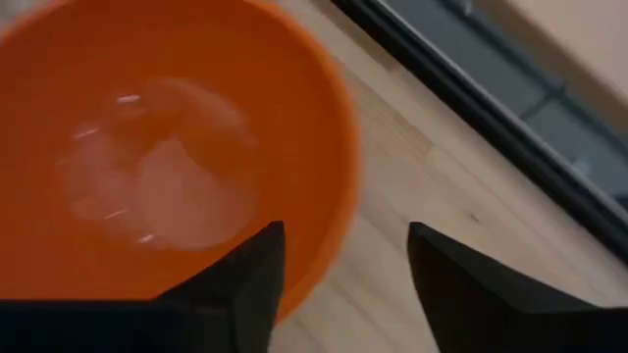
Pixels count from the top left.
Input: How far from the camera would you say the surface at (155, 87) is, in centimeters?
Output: 22.8 cm
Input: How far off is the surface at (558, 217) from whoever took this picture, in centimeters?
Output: 26.6 cm
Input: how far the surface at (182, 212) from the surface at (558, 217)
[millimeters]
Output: 307 mm
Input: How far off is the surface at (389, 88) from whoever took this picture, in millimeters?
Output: 287 mm
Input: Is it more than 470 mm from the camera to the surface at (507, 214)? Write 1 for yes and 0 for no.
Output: 0
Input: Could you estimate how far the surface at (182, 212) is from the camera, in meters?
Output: 0.238 m
